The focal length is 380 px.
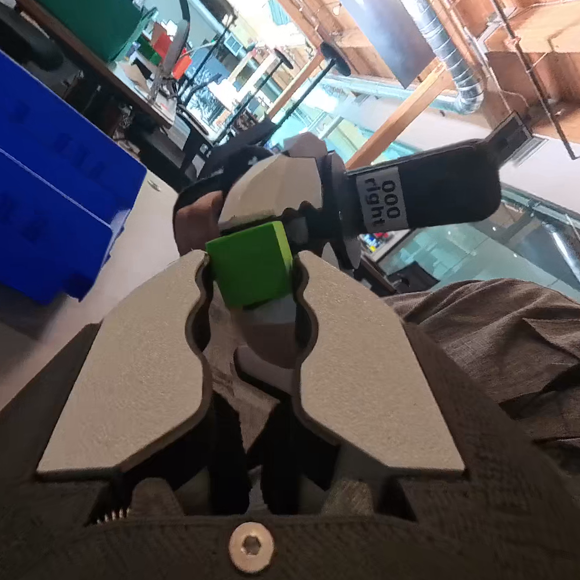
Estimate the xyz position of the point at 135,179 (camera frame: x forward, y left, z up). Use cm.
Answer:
(45.2, 19.2, 13.5)

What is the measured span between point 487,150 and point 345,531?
21.7 centimetres

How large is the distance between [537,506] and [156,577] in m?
0.055

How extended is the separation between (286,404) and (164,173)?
1.805 meters

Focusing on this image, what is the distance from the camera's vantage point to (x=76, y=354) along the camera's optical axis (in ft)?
0.264

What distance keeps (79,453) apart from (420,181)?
0.748ft

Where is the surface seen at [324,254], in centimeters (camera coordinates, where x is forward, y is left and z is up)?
(20.7, -1.7, 1.9)

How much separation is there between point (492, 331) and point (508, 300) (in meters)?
0.051

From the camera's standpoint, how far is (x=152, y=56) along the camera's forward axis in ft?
11.044

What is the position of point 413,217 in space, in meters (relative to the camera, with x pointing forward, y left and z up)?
(0.248, -0.075, 0.045)

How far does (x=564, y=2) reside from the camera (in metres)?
3.378

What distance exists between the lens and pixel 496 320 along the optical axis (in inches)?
15.19

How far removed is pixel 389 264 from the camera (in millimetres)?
4721

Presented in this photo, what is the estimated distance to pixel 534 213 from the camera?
14.370ft

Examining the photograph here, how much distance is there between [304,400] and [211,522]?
2.8cm

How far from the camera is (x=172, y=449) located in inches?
2.59

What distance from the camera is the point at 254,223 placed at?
5.52 inches

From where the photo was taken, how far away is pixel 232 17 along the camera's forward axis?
2.545m
